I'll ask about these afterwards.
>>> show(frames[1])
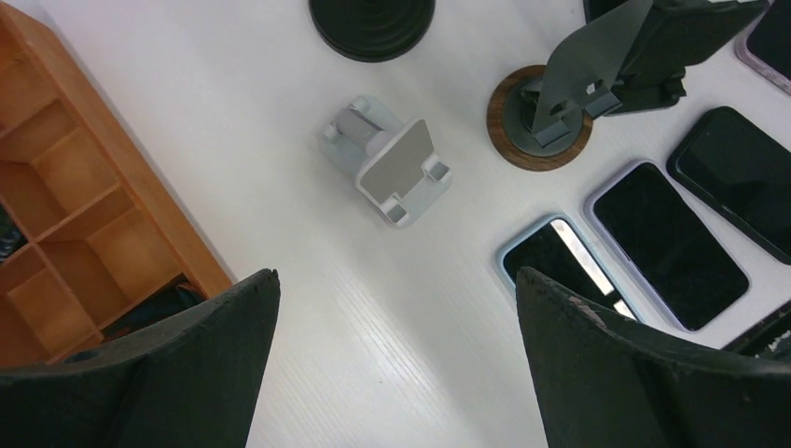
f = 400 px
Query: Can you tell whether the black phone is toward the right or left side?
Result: Right.
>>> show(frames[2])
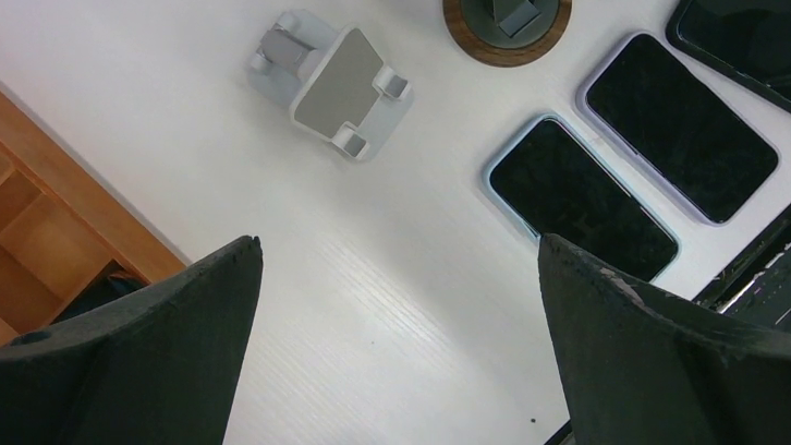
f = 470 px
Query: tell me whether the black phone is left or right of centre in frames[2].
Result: Right.
